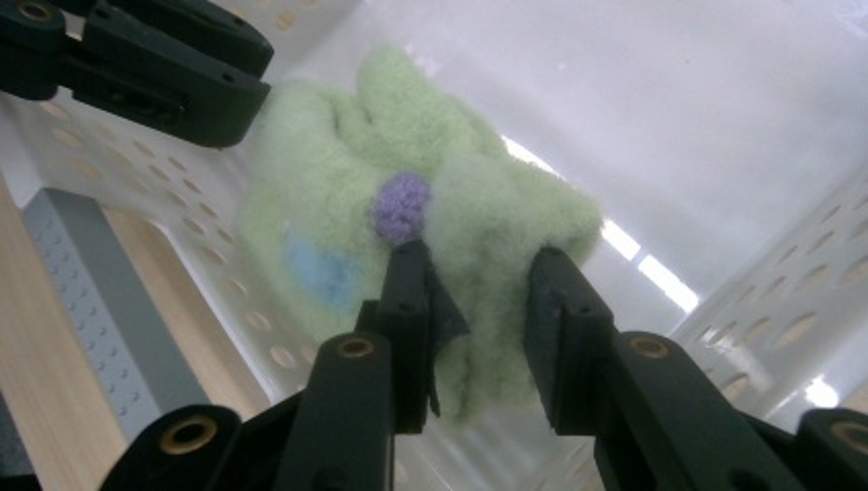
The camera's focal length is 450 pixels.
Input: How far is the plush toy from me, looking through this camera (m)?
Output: 0.095
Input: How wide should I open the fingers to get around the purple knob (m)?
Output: 0.010
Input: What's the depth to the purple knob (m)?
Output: 0.090
